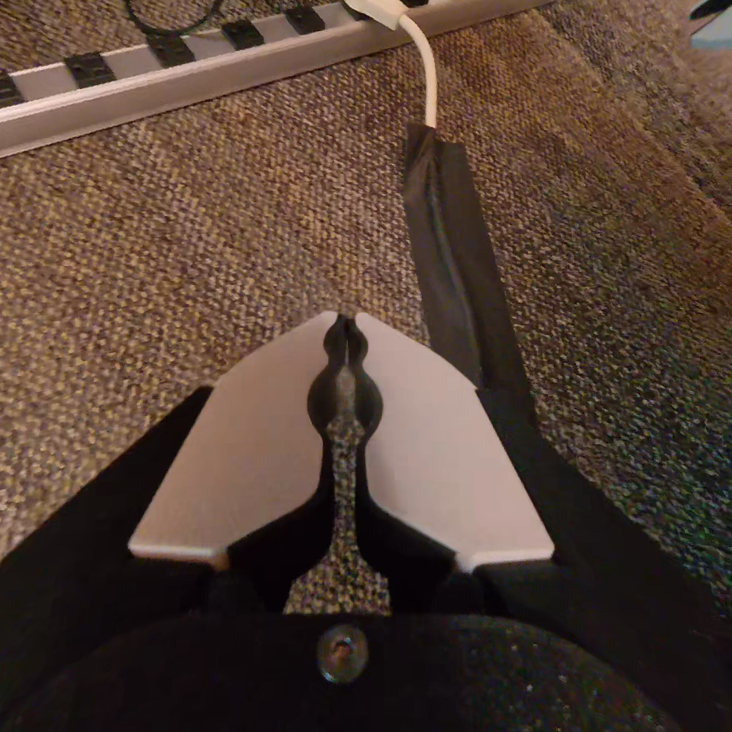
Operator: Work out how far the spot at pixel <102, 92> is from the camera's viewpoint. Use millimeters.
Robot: The distance from the camera to the spot at pixel <102, 92> is 311 millimeters.
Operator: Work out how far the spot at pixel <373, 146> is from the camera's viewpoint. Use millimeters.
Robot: The distance from the camera to the spot at pixel <373, 146> is 403 millimeters.
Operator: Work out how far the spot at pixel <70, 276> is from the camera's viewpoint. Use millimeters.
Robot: The distance from the camera to the spot at pixel <70, 276> is 295 millimeters.
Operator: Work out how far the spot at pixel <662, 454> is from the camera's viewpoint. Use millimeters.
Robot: The distance from the camera to the spot at pixel <662, 454> is 375 millimeters.
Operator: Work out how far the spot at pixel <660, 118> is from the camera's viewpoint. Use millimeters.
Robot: The distance from the camera to the spot at pixel <660, 118> is 526 millimeters.
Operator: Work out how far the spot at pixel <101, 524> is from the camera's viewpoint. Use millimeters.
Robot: The distance from the camera to the spot at pixel <101, 524> is 66 millimeters.
